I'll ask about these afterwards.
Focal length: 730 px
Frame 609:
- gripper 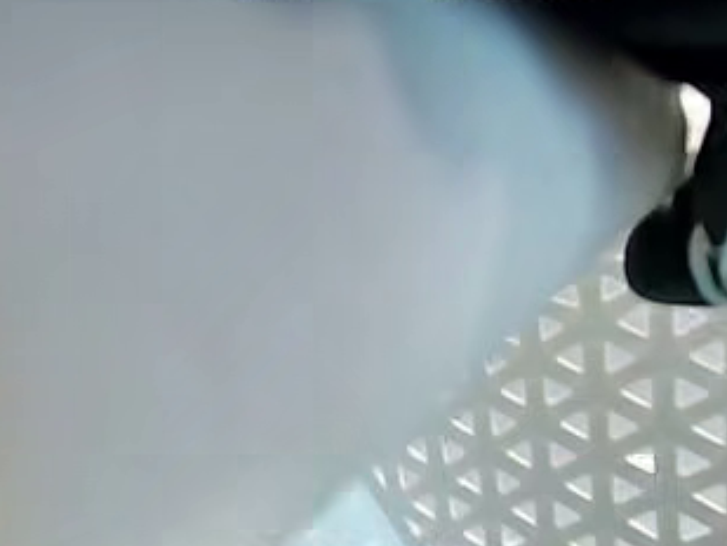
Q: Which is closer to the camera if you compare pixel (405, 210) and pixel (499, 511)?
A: pixel (405, 210)
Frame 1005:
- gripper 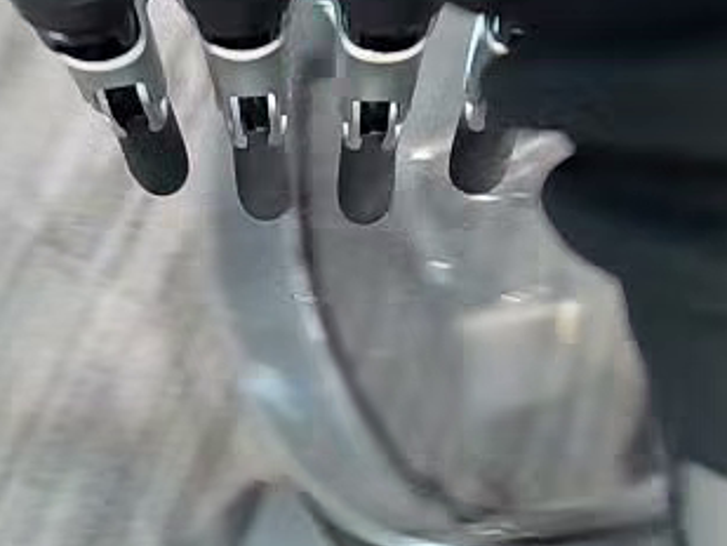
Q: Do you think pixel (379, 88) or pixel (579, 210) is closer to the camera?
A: pixel (579, 210)
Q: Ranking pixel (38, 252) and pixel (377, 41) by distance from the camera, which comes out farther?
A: pixel (38, 252)
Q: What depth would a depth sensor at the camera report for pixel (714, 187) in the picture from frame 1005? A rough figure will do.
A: around 6 cm
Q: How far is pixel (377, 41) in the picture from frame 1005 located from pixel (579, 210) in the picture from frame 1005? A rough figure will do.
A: around 7 cm
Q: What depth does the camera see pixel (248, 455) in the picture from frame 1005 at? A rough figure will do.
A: around 69 cm
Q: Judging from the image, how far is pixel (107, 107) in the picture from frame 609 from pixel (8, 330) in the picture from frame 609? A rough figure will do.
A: around 2 cm
